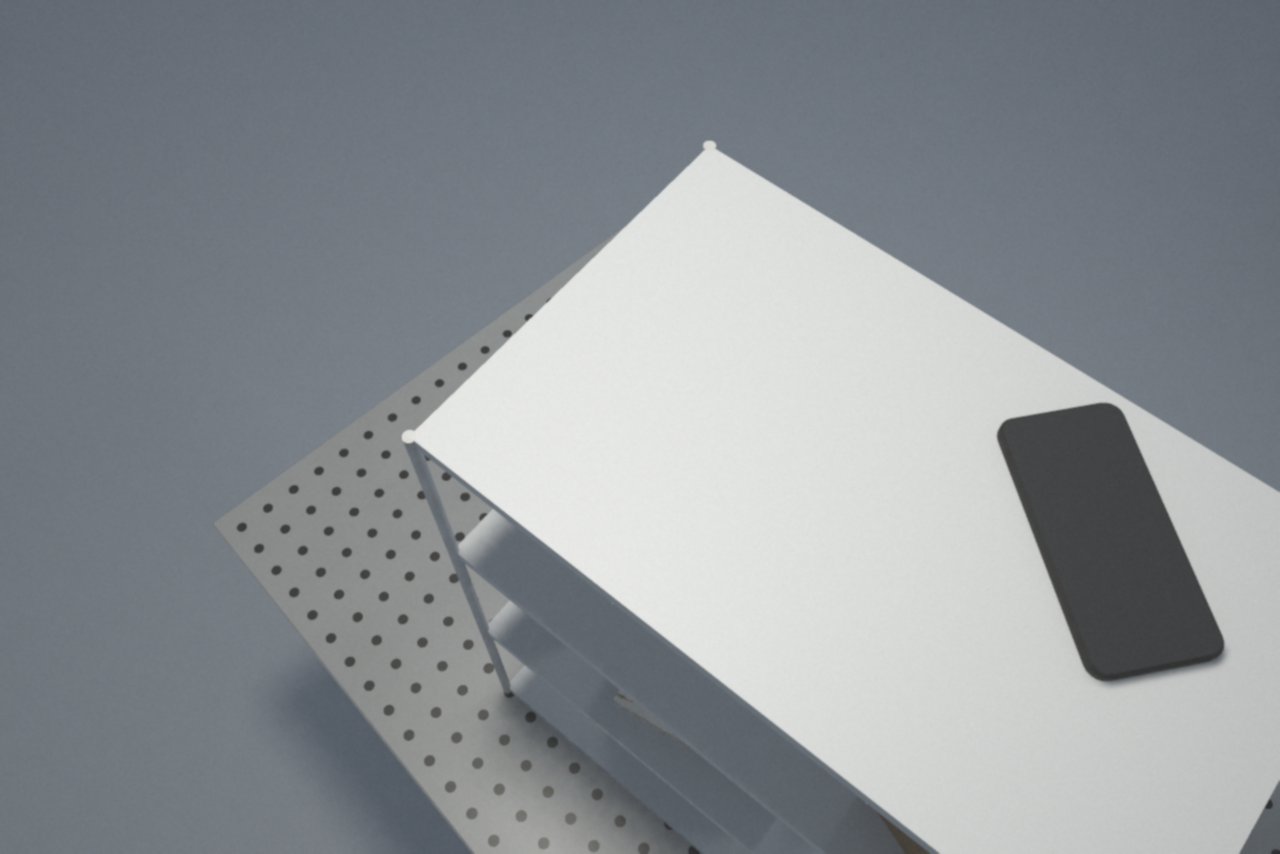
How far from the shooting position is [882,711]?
578 mm

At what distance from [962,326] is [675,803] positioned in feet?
1.823

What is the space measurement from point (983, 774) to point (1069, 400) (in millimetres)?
222

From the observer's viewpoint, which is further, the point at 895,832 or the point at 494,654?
the point at 494,654

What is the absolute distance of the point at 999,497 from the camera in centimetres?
63.3

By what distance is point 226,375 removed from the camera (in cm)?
230.9

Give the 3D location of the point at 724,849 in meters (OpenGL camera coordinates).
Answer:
(0.074, -0.371, -1.022)

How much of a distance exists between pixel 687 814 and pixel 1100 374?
1590 millimetres

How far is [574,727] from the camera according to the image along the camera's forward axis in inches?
42.30

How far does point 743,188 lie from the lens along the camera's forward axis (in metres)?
0.736

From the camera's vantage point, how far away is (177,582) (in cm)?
210.2

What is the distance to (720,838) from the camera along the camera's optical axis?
1027 mm

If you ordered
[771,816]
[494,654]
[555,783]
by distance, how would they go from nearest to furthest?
[771,816], [494,654], [555,783]

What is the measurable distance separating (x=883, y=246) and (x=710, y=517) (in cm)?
192.7

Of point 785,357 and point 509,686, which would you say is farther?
point 509,686

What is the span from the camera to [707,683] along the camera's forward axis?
754 millimetres

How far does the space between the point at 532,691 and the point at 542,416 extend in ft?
1.650

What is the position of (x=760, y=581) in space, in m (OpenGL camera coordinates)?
(0.063, -0.081, -0.611)

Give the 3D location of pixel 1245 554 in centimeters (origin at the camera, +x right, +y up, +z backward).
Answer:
(32.1, -6.7, -61.6)

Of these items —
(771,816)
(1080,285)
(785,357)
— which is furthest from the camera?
(1080,285)

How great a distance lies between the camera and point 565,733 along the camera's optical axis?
1.072 meters

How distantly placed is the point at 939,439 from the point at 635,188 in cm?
195.6

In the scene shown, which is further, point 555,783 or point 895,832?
point 555,783
